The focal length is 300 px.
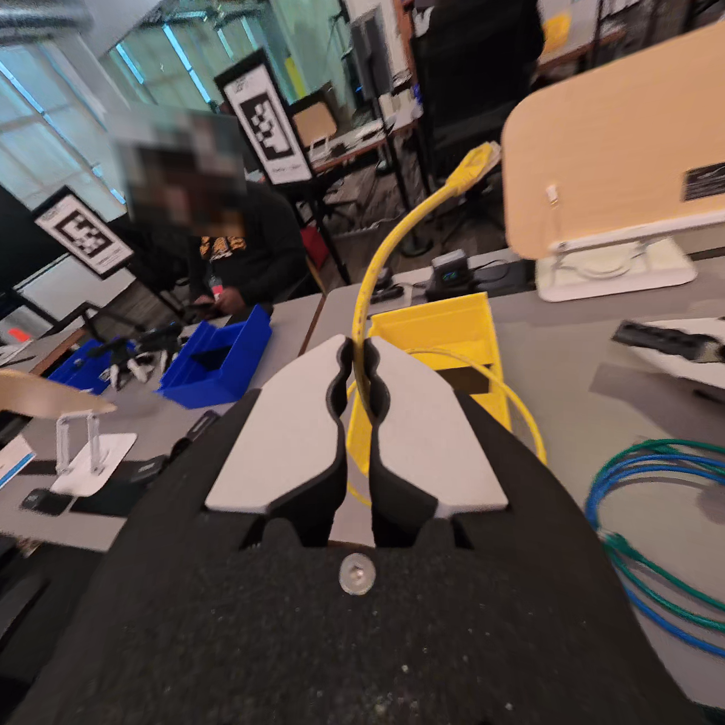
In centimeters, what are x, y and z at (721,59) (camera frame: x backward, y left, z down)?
(-37.5, -44.2, -37.4)

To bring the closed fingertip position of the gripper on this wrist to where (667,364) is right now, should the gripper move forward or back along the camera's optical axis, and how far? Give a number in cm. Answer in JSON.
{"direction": "forward", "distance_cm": 22.5}

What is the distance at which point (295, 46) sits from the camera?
14.859 ft

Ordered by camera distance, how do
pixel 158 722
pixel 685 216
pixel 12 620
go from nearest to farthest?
1. pixel 158 722
2. pixel 685 216
3. pixel 12 620

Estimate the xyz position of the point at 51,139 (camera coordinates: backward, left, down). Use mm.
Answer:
(-4094, 4186, -3006)

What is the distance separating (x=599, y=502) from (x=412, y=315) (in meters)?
0.39

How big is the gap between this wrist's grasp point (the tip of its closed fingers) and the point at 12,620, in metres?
0.84

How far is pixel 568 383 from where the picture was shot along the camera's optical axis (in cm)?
47.1

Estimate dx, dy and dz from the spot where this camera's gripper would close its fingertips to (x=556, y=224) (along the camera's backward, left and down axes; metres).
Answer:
(-0.347, -0.314, -0.213)

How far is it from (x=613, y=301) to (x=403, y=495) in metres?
0.66

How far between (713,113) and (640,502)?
19.69 inches

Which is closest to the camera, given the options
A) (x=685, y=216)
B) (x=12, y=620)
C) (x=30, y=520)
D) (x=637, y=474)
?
(x=637, y=474)

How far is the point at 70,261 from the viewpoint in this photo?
4069 millimetres

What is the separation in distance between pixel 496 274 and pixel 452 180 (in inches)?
25.38

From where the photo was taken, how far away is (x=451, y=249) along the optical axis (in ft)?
6.60

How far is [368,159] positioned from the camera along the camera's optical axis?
2.19 metres

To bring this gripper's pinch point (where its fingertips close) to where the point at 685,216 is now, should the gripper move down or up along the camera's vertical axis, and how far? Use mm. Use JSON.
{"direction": "up", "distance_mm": 197}

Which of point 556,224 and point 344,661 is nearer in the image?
point 344,661

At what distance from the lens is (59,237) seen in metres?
1.24

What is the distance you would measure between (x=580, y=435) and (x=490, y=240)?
1807mm

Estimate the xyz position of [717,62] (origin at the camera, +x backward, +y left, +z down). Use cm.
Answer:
(-37.6, -43.9, -37.1)

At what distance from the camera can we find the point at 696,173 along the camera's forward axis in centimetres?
41.5

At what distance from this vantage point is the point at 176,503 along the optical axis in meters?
0.06

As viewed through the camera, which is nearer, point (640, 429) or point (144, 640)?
point (144, 640)

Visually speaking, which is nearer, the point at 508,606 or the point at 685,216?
the point at 508,606

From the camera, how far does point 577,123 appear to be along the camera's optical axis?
0.44m
